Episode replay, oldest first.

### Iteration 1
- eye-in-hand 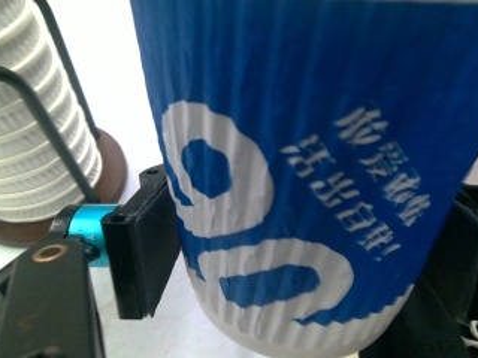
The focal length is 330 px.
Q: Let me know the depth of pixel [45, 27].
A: 167 millimetres
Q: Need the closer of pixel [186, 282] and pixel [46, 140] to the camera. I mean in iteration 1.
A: pixel [46, 140]
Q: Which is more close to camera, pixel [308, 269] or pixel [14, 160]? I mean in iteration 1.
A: pixel [308, 269]

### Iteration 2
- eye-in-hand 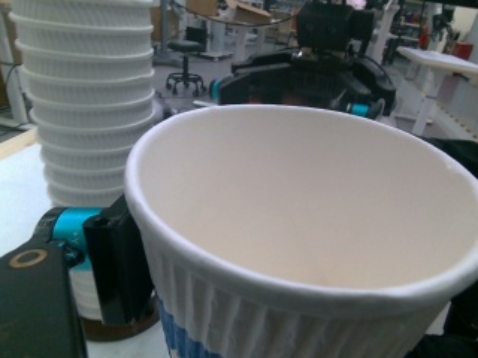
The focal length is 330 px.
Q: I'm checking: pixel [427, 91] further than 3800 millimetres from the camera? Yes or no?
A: no
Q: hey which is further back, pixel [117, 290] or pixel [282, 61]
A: pixel [282, 61]
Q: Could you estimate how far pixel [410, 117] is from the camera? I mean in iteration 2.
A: 2948 millimetres
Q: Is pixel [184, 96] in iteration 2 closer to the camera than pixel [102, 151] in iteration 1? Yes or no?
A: no
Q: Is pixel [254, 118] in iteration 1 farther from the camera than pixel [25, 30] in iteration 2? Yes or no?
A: no
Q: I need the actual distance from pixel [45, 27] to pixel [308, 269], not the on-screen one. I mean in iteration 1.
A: 179 millimetres
